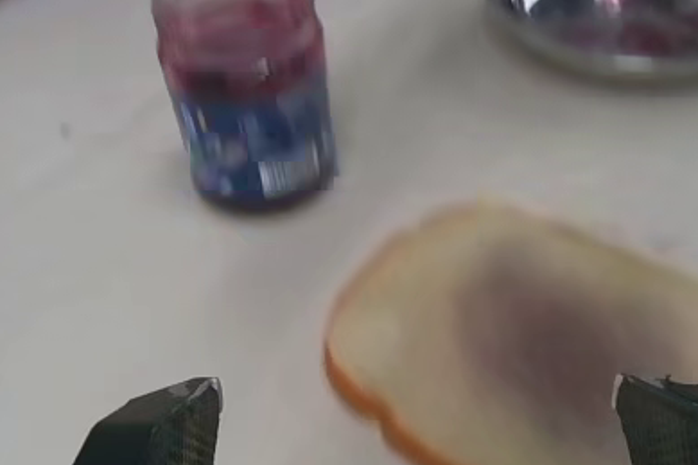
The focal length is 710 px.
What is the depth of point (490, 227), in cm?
24.4
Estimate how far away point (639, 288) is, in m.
0.224
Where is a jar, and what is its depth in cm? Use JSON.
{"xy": [244, 72], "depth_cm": 22.4}
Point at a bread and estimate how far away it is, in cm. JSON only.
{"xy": [558, 372], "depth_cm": 20.5}
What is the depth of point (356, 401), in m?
0.211
